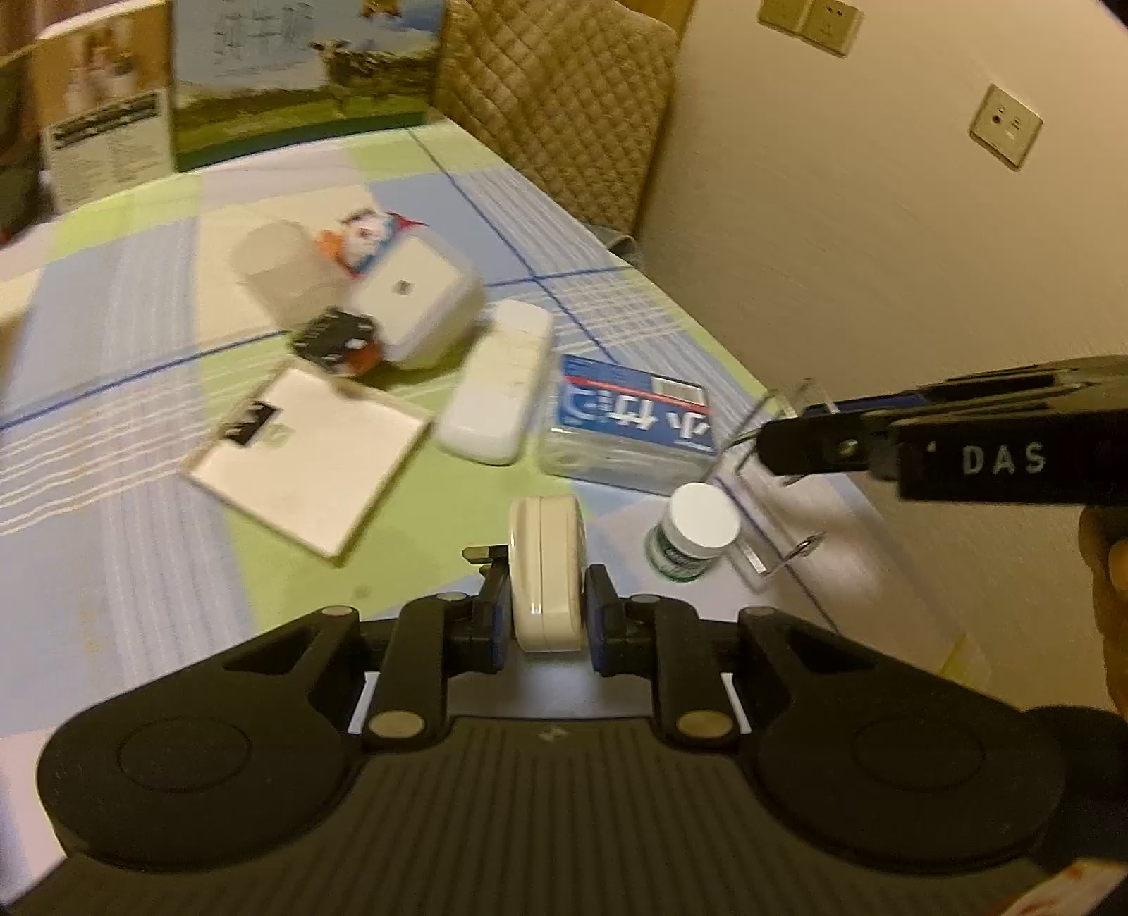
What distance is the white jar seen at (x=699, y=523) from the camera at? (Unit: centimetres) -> 20.1cm.
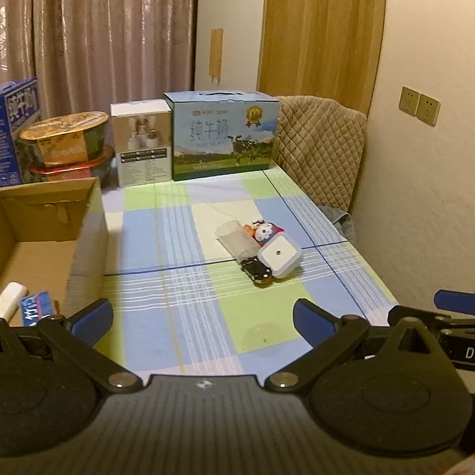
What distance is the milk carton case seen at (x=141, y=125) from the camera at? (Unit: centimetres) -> 55.9cm.
